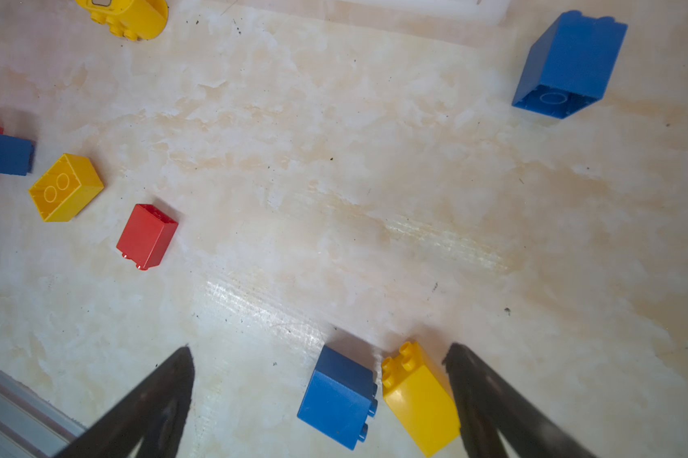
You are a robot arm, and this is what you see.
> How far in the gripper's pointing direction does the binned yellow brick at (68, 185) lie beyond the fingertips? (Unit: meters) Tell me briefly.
0.149 m or so.
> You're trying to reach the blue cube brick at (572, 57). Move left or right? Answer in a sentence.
I'd say right.
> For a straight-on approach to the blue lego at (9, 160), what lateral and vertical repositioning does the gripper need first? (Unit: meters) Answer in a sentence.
Move the gripper 0.275 m left and 0.012 m up.
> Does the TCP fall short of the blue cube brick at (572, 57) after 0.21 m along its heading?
no
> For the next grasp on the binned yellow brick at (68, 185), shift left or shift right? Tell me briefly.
Confirmed: left.
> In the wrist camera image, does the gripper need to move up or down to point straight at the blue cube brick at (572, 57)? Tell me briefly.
Up in the wrist-cam view.
